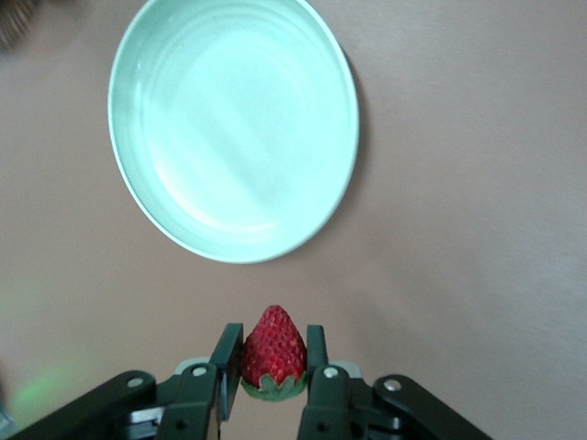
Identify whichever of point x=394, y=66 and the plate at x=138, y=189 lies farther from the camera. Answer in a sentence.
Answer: Between point x=394, y=66 and the plate at x=138, y=189, the more distant from the lens is the plate at x=138, y=189.
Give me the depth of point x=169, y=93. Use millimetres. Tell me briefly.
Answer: Along the camera's viewing axis, point x=169, y=93 is 279 mm out.
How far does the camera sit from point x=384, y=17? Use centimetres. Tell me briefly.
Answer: Point x=384, y=17 sits 22.3 cm from the camera.
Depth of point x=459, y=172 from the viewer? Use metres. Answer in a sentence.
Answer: Relative to the camera, point x=459, y=172 sits at a depth of 0.230 m.
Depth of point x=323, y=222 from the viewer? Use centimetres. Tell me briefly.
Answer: The range from the camera to point x=323, y=222 is 24.7 cm.
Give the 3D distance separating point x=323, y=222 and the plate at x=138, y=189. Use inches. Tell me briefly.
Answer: From point x=323, y=222 to the plate at x=138, y=189 it is 6.3 in.
